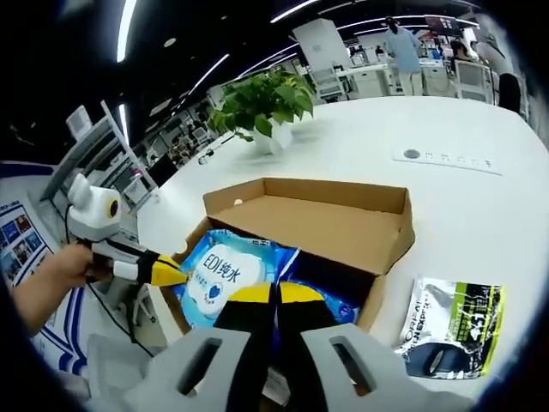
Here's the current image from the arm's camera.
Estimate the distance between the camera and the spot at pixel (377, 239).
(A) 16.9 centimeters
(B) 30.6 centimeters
A
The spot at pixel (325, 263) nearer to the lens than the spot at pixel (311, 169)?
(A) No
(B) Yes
B
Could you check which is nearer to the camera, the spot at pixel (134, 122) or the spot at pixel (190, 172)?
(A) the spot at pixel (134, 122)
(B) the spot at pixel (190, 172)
B
